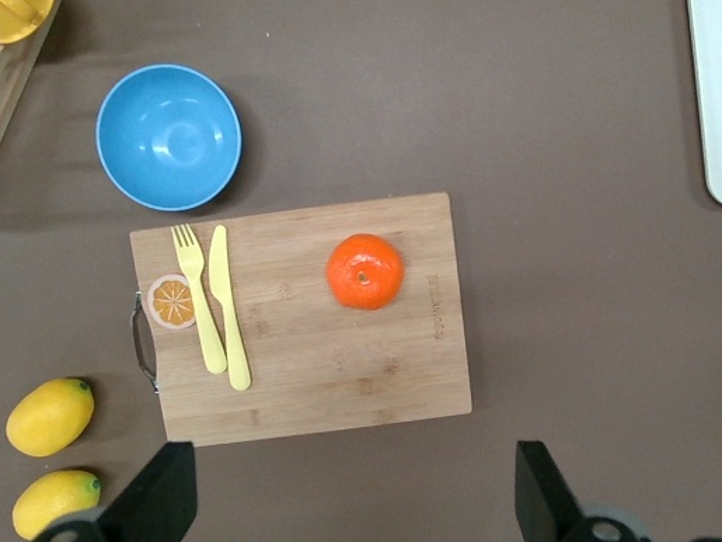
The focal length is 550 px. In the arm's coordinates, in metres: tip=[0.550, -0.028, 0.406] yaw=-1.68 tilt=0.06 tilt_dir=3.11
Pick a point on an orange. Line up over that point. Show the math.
Orange: at (366, 270)
Going straight down, the gripper lands at: (378, 261)
Offset right in the picture ≈ -0.012 m
Offset up in the picture ≈ -0.008 m
Picture right, in the arm's axes = (cos(yaw), sin(yaw)) = (cos(-1.68), sin(-1.68)) = (-0.109, -0.994)
Picture up, in the arm's axes = (-sin(yaw), cos(yaw)) = (0.994, -0.109)
Move = offset right * picture right + offset up * picture up = -0.012 * (-0.109, -0.994) + (-0.008) * (0.994, -0.109) = (-0.007, 0.013) m
Target = tip + move = (0.550, -0.028) + (-0.007, 0.013) = (0.543, -0.015) m
Distance to move = sqrt((-0.007)^2 + 0.013^2) = 0.015 m
Already lined up (within 0.02 m)? 0.015 < 0.02, so yes
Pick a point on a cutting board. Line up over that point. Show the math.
Cutting board: at (332, 367)
Going straight down, the gripper lands at: (378, 261)
Offset right in the picture ≈ -0.052 m
Offset up in the picture ≈ -0.121 m
Picture right, in the arm's axes = (cos(yaw), sin(yaw)) = (cos(-1.68), sin(-1.68)) = (-0.109, -0.994)
Picture up, in the arm's axes = (-sin(yaw), cos(yaw)) = (0.994, -0.109)
Move = offset right * picture right + offset up * picture up = -0.052 * (-0.109, -0.994) + (-0.121) * (0.994, -0.109) = (-0.115, 0.065) m
Target = tip + move = (0.550, -0.028) + (-0.115, 0.065) = (0.435, 0.037) m
Distance to move = sqrt((-0.115)^2 + 0.065^2) = 0.132 m
Already lined up (within 0.02 m)? 0.132 >= 0.02, so no
